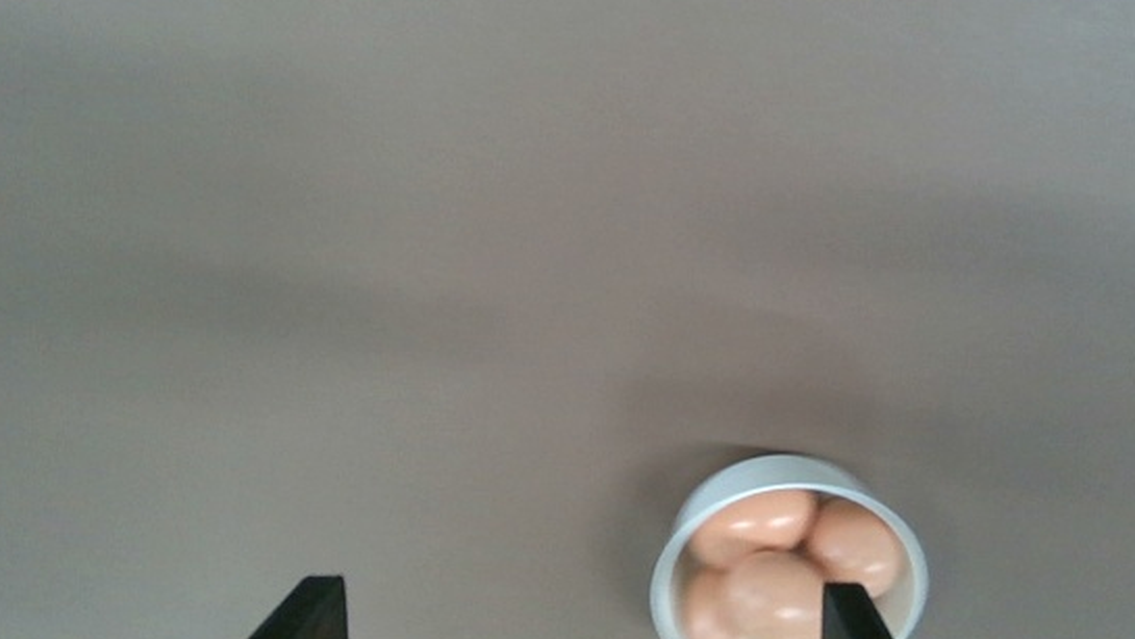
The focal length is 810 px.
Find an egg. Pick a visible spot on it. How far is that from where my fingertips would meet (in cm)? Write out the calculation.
Where the fingertips would meet: at (591, 598), depth ≈ 16.4 cm
Egg: at (771, 519), depth ≈ 34.9 cm
Forward = object depth - fingertip depth = 34.9 - 16.4 = 18.5 cm
Right of the fingertips ≈ 6.6 cm
Down from the fingertips ≈ 3.3 cm
Distance = √(forward² + right² + down²) = √(18.5² + 6.6² + 3.3²) = 19.9 cm
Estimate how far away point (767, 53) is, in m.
0.32
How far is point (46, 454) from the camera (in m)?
0.39
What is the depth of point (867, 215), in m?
0.34
